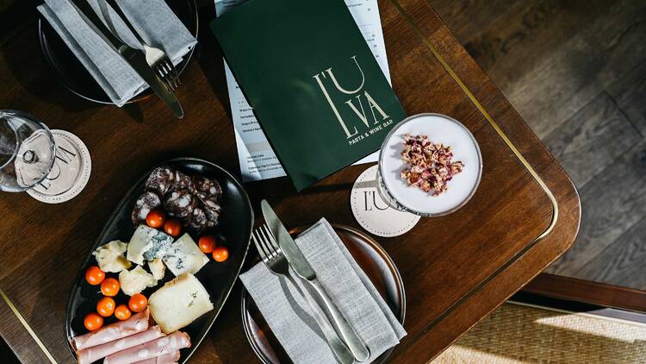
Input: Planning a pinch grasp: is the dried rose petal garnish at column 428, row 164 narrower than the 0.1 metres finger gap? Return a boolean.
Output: True
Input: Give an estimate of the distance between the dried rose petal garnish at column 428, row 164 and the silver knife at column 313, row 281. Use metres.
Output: Around 0.180 metres.
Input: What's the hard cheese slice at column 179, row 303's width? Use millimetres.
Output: The hard cheese slice at column 179, row 303: about 68 millimetres.
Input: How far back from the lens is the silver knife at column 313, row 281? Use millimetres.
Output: The camera is 802 millimetres from the silver knife at column 313, row 281.
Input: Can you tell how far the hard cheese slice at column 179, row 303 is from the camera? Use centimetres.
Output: Estimated at 82.6 centimetres.
